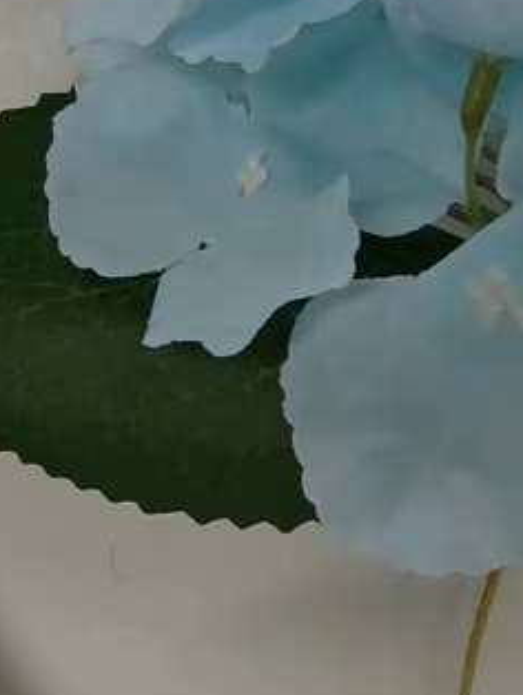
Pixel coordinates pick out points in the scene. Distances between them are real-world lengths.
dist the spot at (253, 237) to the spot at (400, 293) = 2.1 cm
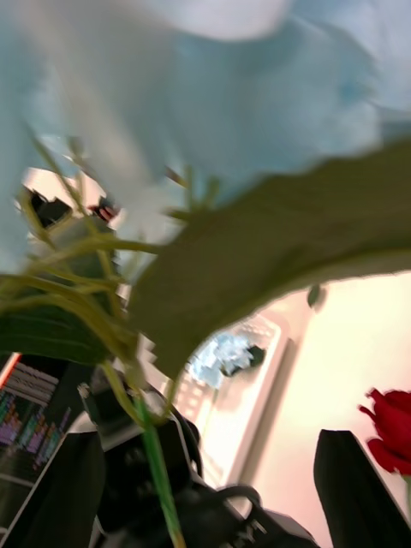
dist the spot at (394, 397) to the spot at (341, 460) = 30.8 cm
